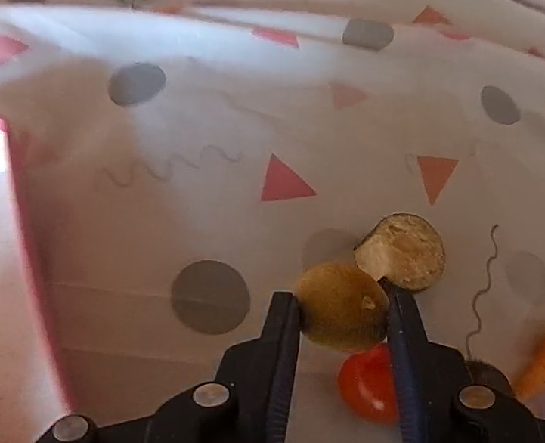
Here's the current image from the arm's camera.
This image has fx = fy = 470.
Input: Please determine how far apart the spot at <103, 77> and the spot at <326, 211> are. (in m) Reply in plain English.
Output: As the crow flies, the spot at <103, 77> to the spot at <326, 211> is 0.132 m.
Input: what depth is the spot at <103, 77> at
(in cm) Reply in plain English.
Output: The spot at <103, 77> sits 22.0 cm from the camera.
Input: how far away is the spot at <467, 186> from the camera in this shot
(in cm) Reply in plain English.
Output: The spot at <467, 186> has a depth from the camera of 22.7 cm.
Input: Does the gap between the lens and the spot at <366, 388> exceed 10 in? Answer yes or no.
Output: no
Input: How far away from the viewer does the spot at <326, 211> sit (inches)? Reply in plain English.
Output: The spot at <326, 211> appears at a camera distance of 8.0 in.
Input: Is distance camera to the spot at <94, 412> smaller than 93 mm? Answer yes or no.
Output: no
